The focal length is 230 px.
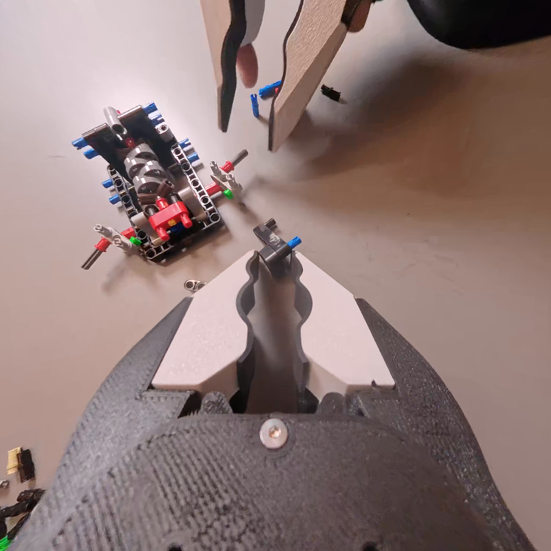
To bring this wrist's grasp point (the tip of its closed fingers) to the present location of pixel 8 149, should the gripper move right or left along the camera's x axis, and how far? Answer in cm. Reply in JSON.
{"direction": "left", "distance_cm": 22.1}

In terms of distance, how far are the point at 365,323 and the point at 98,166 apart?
22.5 centimetres

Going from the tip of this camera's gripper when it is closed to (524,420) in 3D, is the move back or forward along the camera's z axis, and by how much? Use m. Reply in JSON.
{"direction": "back", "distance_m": 0.025}

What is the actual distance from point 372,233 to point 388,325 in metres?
0.093

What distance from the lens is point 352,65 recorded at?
7.55 inches

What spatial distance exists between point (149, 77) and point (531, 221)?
31.5cm

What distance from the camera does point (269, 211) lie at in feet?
0.546

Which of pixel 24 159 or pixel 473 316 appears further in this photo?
pixel 24 159

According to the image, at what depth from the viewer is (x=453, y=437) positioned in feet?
0.175

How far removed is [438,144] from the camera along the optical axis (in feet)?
0.560

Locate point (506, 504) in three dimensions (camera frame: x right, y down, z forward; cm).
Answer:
(12.3, 12.1, 12.3)

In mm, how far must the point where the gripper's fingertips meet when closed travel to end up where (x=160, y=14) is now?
264

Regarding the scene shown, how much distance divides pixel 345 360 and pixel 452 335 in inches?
4.39

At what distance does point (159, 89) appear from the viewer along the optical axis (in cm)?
19.7

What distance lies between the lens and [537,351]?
135 millimetres

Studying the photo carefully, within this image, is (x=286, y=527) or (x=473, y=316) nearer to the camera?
(x=286, y=527)

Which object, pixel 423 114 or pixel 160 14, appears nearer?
pixel 423 114

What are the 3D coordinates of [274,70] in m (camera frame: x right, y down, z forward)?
(-0.001, -0.174, 0.196)

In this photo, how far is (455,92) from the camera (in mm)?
180

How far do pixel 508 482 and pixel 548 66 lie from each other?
0.959 feet

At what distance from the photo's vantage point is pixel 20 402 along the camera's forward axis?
0.145 metres

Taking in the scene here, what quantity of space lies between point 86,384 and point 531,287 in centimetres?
28.5

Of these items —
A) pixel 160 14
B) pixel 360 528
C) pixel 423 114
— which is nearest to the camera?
pixel 360 528

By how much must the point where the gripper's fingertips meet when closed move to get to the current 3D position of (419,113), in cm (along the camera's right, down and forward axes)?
(11.1, -11.0, 2.5)

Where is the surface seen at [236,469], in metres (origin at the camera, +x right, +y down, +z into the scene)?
(-0.008, 0.038, 0.045)

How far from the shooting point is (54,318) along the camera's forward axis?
156 millimetres

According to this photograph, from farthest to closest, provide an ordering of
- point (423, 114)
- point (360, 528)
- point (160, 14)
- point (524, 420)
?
point (160, 14)
point (423, 114)
point (524, 420)
point (360, 528)
